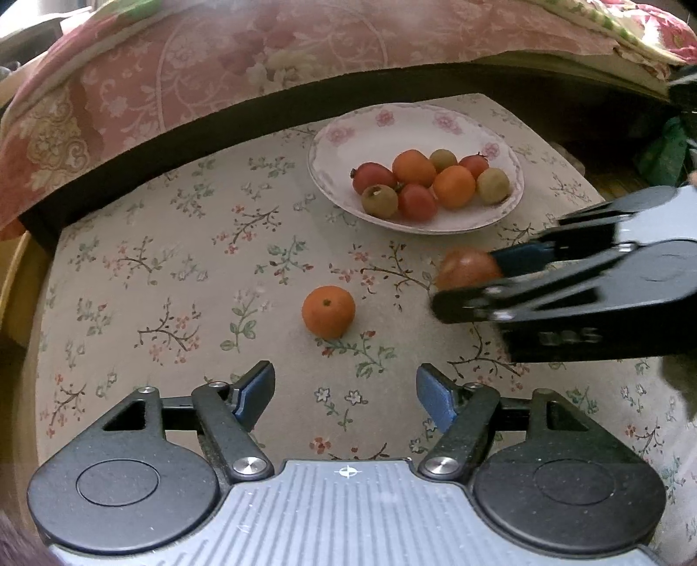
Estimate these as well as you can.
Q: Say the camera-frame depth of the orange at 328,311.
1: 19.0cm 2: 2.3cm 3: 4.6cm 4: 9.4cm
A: 1
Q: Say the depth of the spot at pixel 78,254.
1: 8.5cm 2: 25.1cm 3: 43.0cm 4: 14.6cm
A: 2
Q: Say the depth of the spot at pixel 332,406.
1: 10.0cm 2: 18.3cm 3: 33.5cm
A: 2
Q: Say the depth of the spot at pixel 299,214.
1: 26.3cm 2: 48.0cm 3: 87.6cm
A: 1
